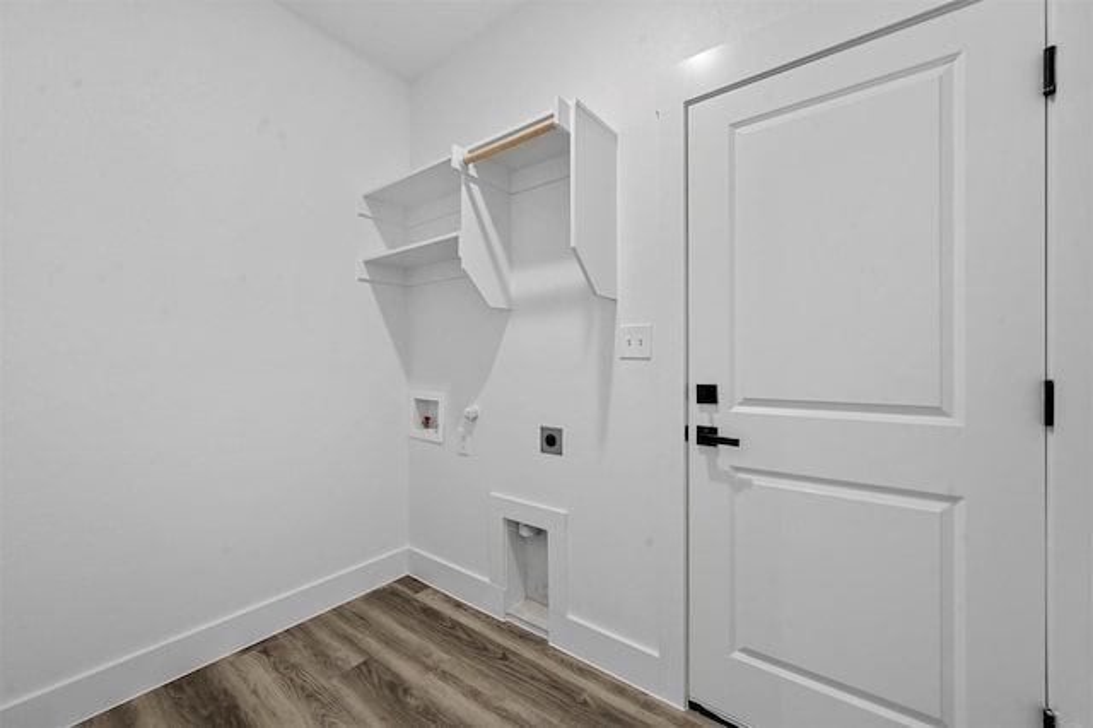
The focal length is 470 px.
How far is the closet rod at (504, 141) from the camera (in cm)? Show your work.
Edge pixels: (462, 162), (556, 122)
Real span ≈ 35.1 cm
Apparent span = √((556 - 462)² + (162 - 122)²) = 102 px
Distance from the camera = focal length × real span / apparent span = 470 × 35.1 / 102 = 161.7 cm
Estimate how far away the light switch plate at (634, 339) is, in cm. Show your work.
Edge pixels: (634, 324), (634, 360)
Real span ≈ 12.2 cm
Apparent span = 360 - 324 = 36 px
Distance from the camera = focal length × real span / apparent span = 470 × 12.2 / 36 = 159.3 cm
